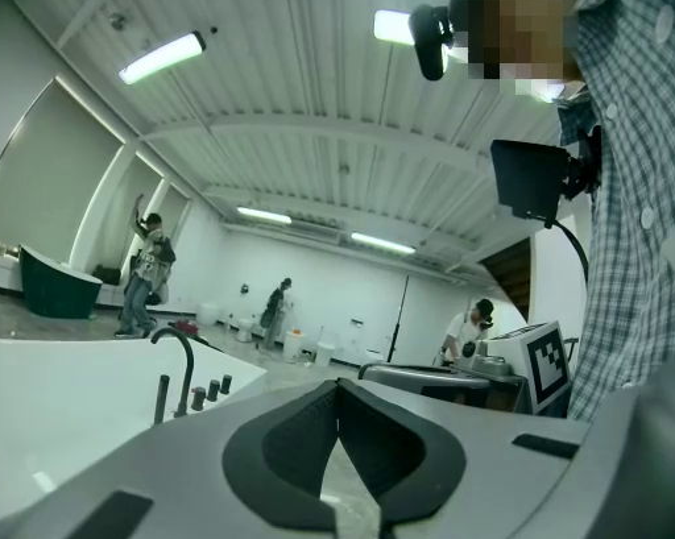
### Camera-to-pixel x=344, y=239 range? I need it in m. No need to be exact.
approx. 4.8 m

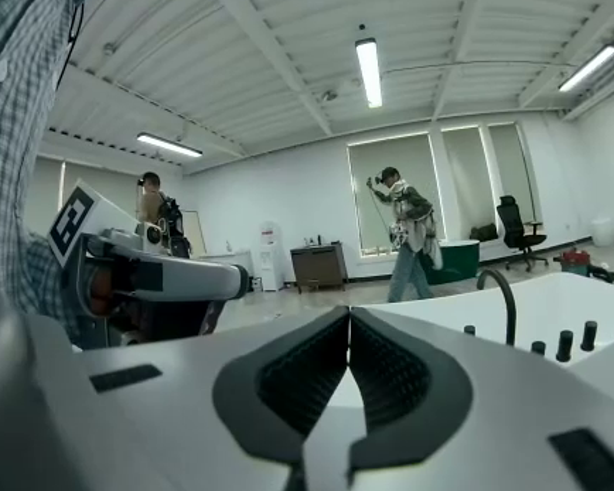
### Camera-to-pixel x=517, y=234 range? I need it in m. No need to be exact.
approx. 2.4 m

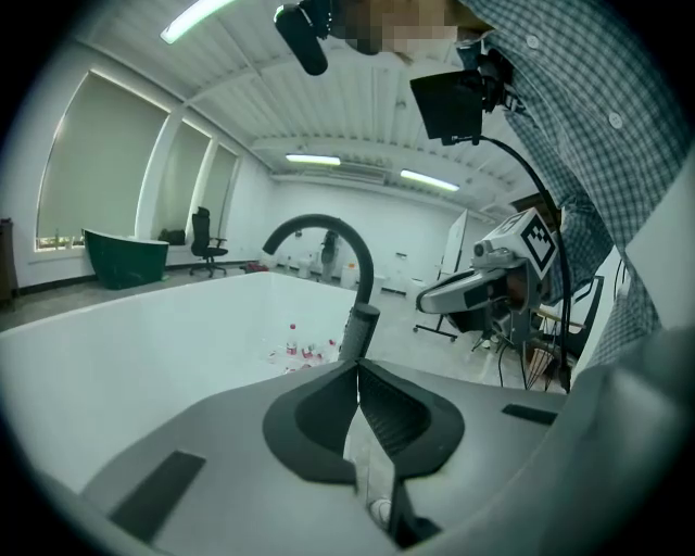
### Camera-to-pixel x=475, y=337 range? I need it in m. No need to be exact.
approx. 2.2 m

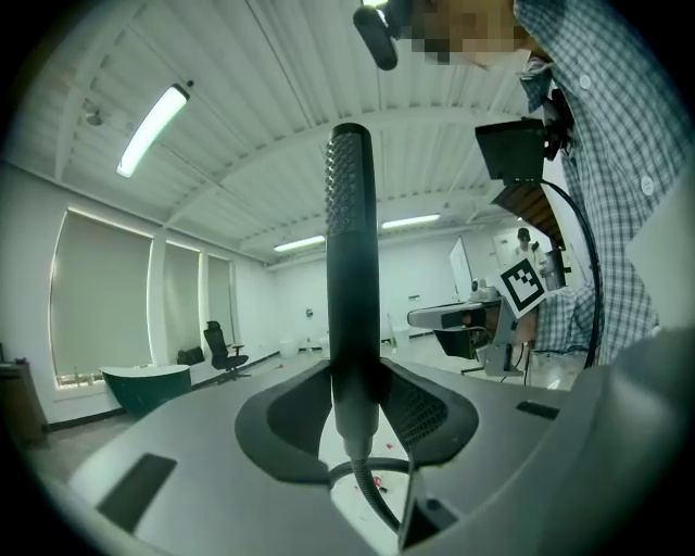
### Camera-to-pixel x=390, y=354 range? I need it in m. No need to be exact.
approx. 3.2 m

